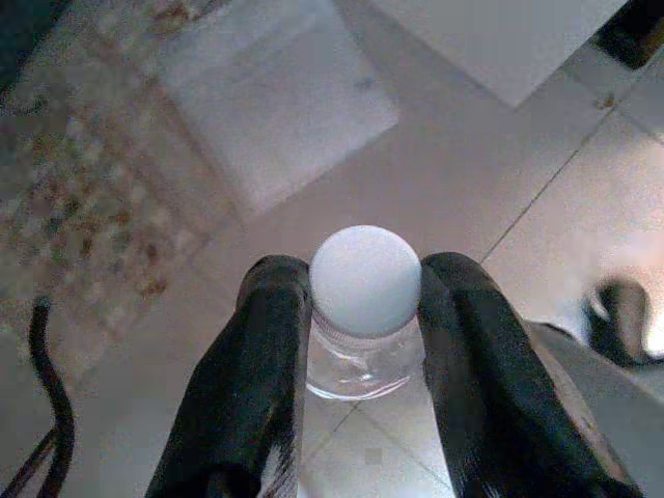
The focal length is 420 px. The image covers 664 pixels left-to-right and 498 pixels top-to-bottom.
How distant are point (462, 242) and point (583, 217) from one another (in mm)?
175

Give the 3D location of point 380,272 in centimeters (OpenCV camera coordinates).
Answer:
(1.0, 0.5, 9.5)

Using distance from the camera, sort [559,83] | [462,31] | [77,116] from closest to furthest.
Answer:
[462,31] < [559,83] < [77,116]

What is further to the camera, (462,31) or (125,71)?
(125,71)

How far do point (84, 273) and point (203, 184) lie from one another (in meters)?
0.254

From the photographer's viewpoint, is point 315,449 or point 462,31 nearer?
point 462,31

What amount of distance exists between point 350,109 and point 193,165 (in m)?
0.259

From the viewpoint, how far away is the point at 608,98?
23.75 inches

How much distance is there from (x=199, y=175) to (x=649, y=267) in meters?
0.674

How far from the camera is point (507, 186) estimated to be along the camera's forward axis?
0.614 meters

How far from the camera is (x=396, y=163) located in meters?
0.628

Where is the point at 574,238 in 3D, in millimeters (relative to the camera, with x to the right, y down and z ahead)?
(342, -14, 604)

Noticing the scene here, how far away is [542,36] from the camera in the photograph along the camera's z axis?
0.437 m

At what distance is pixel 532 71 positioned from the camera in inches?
19.79

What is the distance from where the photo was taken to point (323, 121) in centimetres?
63.9

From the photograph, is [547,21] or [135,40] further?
[135,40]

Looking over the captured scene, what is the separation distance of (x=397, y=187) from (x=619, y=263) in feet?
1.086

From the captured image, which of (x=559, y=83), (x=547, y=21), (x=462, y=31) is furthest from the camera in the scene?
(x=559, y=83)

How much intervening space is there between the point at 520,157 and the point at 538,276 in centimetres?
17.4

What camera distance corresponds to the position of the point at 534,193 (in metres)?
0.611

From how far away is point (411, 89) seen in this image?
62.4cm

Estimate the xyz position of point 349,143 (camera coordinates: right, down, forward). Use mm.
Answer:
(21, -156, 636)

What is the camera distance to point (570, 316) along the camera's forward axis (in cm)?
60.1
